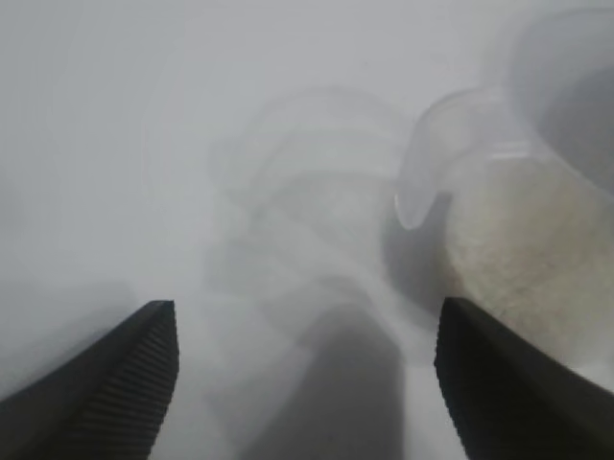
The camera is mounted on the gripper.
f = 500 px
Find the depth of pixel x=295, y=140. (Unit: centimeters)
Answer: approx. 20.7 centimeters
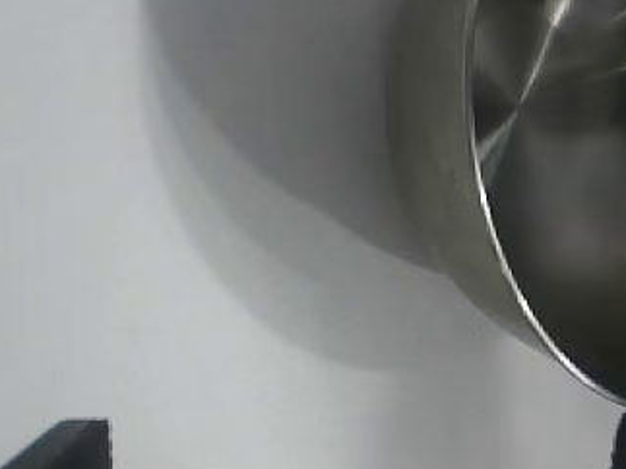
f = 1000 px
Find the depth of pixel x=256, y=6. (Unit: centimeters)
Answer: approx. 32.5 centimeters
